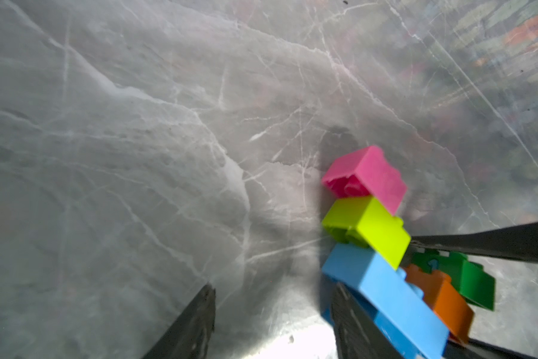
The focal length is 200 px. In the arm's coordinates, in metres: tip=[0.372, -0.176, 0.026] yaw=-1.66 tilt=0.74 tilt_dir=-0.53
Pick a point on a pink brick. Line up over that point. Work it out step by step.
Pink brick: at (359, 175)
Where the gripper would land: (269, 286)
Offset right in the picture ≈ 0.034 m
Offset up in the picture ≈ 0.052 m
Picture right, in the arm's axes = (cos(yaw), sin(yaw)) = (cos(-1.66), sin(-1.66)) = (-0.089, -0.996)
Picture up, in the arm's axes = (-sin(yaw), cos(yaw)) = (0.996, -0.089)
Move = offset right * picture right + offset up * picture up = 0.034 * (-0.089, -0.996) + 0.052 * (0.996, -0.089) = (0.049, -0.038) m
Target = tip + move = (0.372, -0.176) + (0.049, -0.038) = (0.421, -0.214) m
Distance to move = sqrt(0.049^2 + (-0.038)^2) = 0.062 m
Already lined up (within 0.02 m)? 0.062 >= 0.02, so no
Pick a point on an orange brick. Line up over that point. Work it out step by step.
Orange brick: at (447, 303)
Where the gripper would land: (269, 286)
Offset right in the picture ≈ 0.083 m
Offset up in the picture ≈ -0.007 m
Picture right, in the arm's axes = (cos(yaw), sin(yaw)) = (cos(-1.66), sin(-1.66)) = (-0.089, -0.996)
Picture up, in the arm's axes = (-sin(yaw), cos(yaw)) = (0.996, -0.089)
Move = offset right * picture right + offset up * picture up = 0.083 * (-0.089, -0.996) + (-0.007) * (0.996, -0.089) = (-0.014, -0.082) m
Target = tip + move = (0.372, -0.176) + (-0.014, -0.082) = (0.358, -0.258) m
Distance to move = sqrt((-0.014)^2 + (-0.082)^2) = 0.083 m
Already lined up (within 0.02 m)? 0.083 >= 0.02, so no
